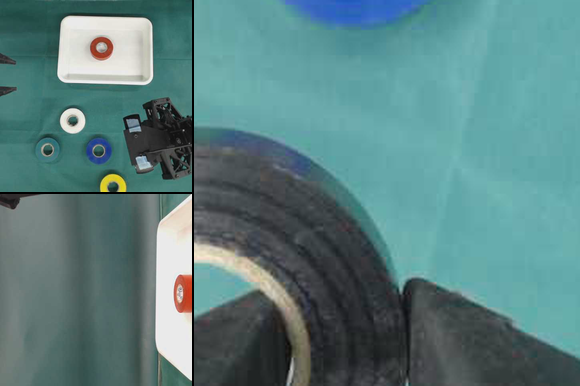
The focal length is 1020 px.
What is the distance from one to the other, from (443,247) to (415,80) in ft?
0.19

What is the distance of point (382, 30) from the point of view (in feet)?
1.15

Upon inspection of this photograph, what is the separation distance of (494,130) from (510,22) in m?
0.04

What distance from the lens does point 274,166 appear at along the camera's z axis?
0.14 meters

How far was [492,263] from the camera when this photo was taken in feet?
1.19

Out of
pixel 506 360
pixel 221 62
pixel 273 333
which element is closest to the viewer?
pixel 506 360

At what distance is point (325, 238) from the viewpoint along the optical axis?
0.483ft

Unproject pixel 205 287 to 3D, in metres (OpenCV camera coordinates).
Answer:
(-0.063, 0.033, 0.354)

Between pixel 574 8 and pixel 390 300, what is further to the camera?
pixel 574 8

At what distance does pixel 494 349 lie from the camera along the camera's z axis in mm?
114

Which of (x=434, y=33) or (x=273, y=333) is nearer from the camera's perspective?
(x=273, y=333)

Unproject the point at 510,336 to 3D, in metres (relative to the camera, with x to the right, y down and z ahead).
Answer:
(0.014, 0.017, 0.119)

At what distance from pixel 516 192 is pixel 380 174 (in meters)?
0.05

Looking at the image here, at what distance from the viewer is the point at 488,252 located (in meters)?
0.36

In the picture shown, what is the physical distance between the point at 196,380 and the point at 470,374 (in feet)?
0.09

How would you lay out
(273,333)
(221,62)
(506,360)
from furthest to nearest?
(221,62) → (273,333) → (506,360)

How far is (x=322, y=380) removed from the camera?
0.15 meters

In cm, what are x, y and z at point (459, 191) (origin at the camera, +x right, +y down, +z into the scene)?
(2.5, 0.0, 35.9)

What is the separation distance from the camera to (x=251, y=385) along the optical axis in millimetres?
122

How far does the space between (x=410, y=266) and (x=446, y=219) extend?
2.1 centimetres

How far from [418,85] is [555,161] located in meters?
0.05

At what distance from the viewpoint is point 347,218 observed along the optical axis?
0.15m

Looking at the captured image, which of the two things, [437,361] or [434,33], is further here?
[434,33]
